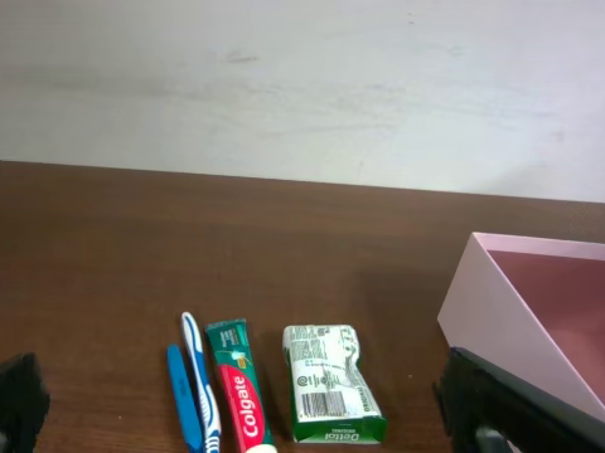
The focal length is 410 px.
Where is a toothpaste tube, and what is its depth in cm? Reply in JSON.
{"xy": [226, 332], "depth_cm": 32.8}
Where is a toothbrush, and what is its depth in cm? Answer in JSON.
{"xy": [212, 427], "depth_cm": 25.2}
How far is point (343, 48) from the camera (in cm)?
53.7
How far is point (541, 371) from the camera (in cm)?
23.0
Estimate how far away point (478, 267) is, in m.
0.308
